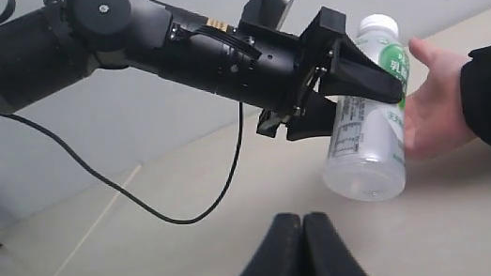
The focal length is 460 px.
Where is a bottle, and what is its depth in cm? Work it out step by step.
Location: (368, 138)
Edge pixels: (337, 107), (402, 108)
Apparent span = sqrt((402 - 337)^2 + (108 - 107)^2) = 65 px
True span ≈ 5.4 cm
Distance from the camera = focal length * true span / apparent span = 460 * 5.4 / 65 = 38.2 cm
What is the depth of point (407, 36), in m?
0.715
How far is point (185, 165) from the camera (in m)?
0.920
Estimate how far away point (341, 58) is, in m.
0.353
